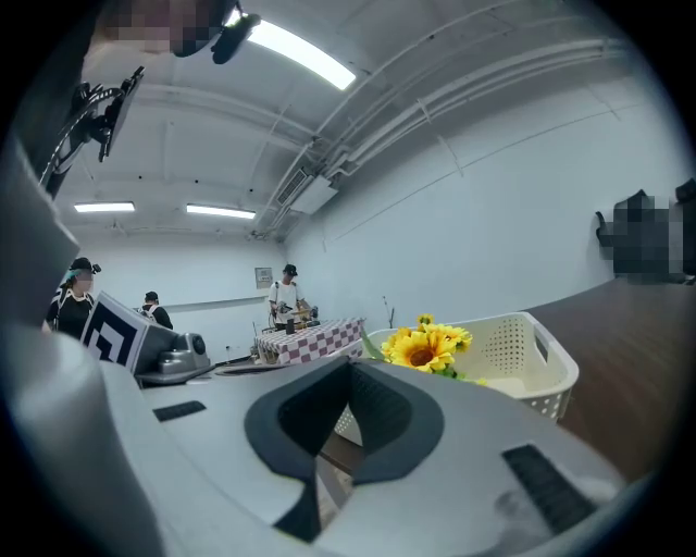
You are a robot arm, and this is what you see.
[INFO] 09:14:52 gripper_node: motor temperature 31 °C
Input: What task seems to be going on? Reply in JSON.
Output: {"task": "handling artificial-looking yellow flowers at a white plastic basket with a gripper"}
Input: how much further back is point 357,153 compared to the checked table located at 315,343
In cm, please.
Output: 50 cm.
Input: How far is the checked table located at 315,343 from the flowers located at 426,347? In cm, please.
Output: 123 cm.
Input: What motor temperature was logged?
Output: 31 °C
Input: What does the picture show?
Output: A fisheye view past a grey gripper with dark jaws shows yellow flowers by a white basket, with people and a checked table further back in a white-walled room.
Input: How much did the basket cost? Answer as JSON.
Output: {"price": null, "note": "can't tell from the photo"}
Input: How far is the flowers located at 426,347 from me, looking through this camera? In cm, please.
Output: 22 cm.
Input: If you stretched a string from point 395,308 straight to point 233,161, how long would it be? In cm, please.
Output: 338 cm.
